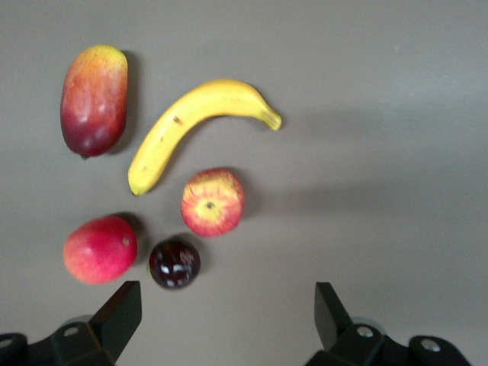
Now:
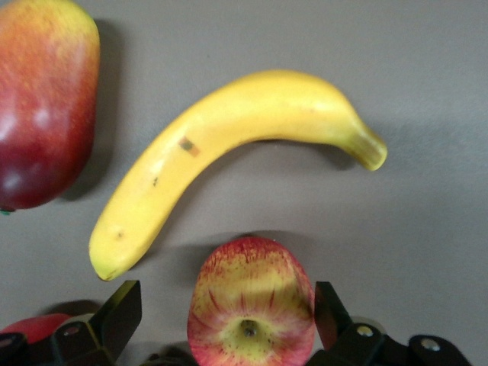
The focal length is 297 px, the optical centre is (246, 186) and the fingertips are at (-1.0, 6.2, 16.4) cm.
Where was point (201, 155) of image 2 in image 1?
[184, 124]
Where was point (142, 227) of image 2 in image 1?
[156, 163]
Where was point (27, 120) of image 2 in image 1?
[98, 110]
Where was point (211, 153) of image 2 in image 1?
[189, 124]
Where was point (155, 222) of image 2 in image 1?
[162, 160]
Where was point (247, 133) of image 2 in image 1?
[207, 112]
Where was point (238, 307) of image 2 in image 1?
[203, 194]
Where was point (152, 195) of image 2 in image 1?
[160, 146]
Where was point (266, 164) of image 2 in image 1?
[221, 129]
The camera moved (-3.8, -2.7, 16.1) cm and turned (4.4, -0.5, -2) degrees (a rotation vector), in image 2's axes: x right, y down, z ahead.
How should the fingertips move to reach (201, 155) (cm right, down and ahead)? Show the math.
Match in image 1: (184, 124)
Lens distortion: small, but the shift is too small to rely on once the turn is undone
Estimated depth ≈ 15.9 cm
Right of the camera = (x - centre x) · depth / focal length = (201 - 246) · 15.9 / 297 = -2.4 cm
Down from the camera = (y - centre y) · depth / focal length = (155 - 186) · 15.9 / 297 = -1.7 cm
From the fingertips = (right, down, depth) - fingertips = (-2.4, -1.7, 15.9) - (-1.0, 6.2, 16.4) = (-1.4, -7.9, -0.5) cm
Would closing now pinch that exact spot? no
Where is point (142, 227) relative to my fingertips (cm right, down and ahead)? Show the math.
Match in image 1: (156, 163)
Lens distortion: small
Corrected for the turn = (156, 163) rotated by (-4.4, 0.5, 2) degrees = (160, 183)
Parallax in y = 183 - 227 = -44 px
Pixels from centre = 183 - 186 = -3 px
Depth = (focal length · move down - pixels from centre · move ahead) / parallax = (297 · (-2.7) - (-3) · 16.1) / (-44) = (-801.9 - (-48.3)) / (-44) = -753.6 / (-44) = 17.1 cm
Right of the camera = (x - centre x) · depth / focal length = (142 - 246) · 17.1 / 297 = -6.0 cm
Down from the camera = (y - centre y) · depth / focal length = (227 - 186) · 17.1 / 297 = 2.4 cm
From the fingertips = (right, down, depth) - fingertips = (-6.0, 2.4, 17.1) - (-1.0, 6.2, 16.4) = (-5.0, -3.8, 0.7) cm
Would closing now pinch that exact spot? no
